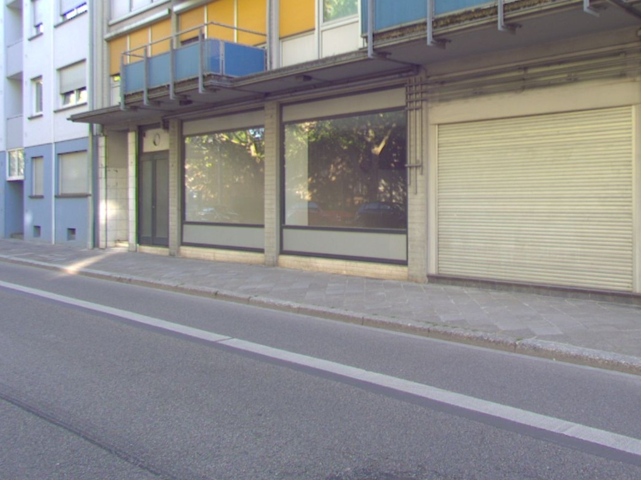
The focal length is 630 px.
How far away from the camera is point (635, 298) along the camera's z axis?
7795 mm

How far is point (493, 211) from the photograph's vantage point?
30.9 feet

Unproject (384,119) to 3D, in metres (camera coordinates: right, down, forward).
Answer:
(1.27, -2.30, 12.17)

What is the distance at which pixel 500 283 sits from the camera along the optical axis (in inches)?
368

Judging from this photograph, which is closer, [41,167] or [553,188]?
[553,188]

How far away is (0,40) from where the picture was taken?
85.5 ft

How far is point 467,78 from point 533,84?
3.92 ft

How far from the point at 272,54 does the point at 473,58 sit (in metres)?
5.14

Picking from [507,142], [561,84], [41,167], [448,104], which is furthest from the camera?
[41,167]

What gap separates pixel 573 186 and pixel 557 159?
1.47ft

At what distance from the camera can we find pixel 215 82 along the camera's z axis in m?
12.5

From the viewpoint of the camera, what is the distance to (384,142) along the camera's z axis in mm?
21138

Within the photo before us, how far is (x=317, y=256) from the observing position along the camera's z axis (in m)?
12.5

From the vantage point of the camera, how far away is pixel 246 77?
483 inches

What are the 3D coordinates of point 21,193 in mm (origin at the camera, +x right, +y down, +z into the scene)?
(-11780, -1858, 26630)

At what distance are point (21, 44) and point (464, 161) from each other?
68.2ft

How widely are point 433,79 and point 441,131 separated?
0.83m

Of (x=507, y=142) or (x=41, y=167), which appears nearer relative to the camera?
(x=507, y=142)

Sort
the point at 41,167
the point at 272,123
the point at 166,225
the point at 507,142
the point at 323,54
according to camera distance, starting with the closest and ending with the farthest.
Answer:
the point at 507,142, the point at 323,54, the point at 272,123, the point at 166,225, the point at 41,167

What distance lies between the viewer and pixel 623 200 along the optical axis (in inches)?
311

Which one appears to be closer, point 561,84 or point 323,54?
point 561,84

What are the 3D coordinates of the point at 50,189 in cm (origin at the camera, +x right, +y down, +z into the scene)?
(-905, -170, 2251)

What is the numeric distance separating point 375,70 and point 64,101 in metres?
15.0
